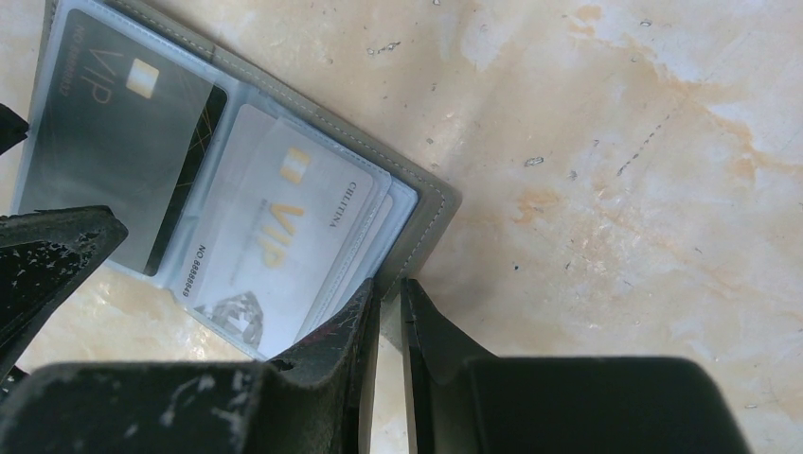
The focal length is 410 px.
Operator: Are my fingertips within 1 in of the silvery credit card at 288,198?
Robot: No.
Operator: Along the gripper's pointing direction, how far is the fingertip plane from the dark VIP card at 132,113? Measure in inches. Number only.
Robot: 1.7
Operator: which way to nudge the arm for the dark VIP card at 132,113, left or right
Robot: left
